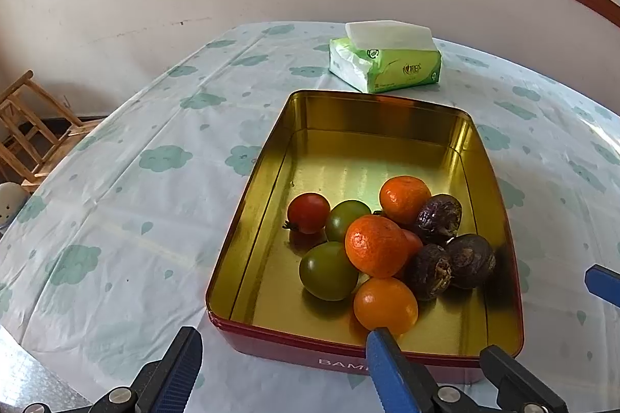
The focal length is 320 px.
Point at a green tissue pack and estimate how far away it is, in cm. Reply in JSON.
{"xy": [381, 57], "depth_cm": 31.8}
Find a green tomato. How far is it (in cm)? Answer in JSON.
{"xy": [330, 276], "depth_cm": 18.4}
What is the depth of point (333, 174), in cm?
27.5
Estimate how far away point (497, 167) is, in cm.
26.7
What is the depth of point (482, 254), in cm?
17.7
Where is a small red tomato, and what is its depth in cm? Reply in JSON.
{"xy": [307, 214], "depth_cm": 21.8}
